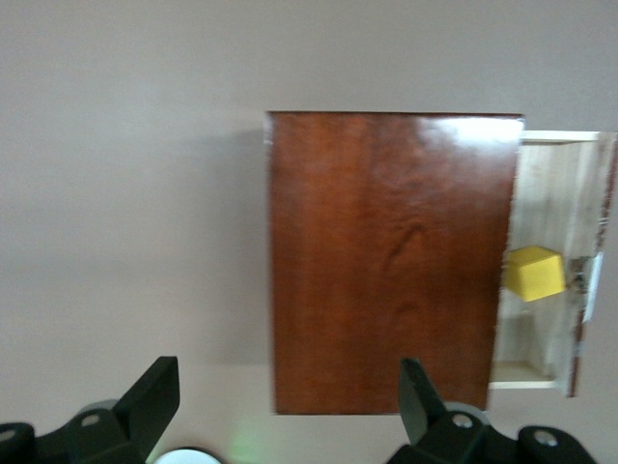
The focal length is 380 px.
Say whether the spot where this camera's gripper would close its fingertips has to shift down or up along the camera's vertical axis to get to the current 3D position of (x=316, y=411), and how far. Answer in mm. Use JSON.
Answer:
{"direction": "down", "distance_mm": 145}

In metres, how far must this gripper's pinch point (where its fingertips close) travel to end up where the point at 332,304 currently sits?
0.25

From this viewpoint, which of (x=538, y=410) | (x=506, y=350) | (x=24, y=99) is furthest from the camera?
(x=538, y=410)

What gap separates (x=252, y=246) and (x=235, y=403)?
0.30 m

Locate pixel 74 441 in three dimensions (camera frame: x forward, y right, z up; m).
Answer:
(0.095, -0.061, -0.052)

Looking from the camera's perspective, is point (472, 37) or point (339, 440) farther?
point (339, 440)

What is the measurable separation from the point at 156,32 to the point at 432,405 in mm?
617

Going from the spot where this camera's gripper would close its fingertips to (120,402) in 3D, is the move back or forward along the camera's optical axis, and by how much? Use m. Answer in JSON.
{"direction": "back", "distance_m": 0.050}

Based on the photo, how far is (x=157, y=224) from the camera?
609 mm

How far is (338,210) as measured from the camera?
0.39m

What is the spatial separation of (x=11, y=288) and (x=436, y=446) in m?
0.77

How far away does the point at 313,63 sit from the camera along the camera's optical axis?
21.89 inches

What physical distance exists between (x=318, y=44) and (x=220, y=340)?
1.658 feet

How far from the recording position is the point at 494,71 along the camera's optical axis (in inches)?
21.96

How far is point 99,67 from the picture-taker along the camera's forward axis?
0.56 metres

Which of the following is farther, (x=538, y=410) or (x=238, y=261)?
(x=538, y=410)

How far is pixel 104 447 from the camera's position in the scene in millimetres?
90

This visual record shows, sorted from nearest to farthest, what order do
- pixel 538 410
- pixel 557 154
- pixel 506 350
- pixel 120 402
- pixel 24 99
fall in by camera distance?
pixel 120 402, pixel 557 154, pixel 506 350, pixel 24 99, pixel 538 410

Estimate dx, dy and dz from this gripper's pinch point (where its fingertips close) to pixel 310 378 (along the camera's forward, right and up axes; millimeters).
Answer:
(268, 9, -102)

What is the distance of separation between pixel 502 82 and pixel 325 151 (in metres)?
0.36

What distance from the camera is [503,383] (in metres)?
0.48

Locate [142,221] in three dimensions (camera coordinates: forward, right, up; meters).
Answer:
(0.608, -0.276, 0.023)

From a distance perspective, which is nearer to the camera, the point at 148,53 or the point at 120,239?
the point at 148,53

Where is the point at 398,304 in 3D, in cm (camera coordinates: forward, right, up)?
(41.2, 9.5, -7.5)

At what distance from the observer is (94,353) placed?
0.66 m

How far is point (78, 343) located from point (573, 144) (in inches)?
31.91

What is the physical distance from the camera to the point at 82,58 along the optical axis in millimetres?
555
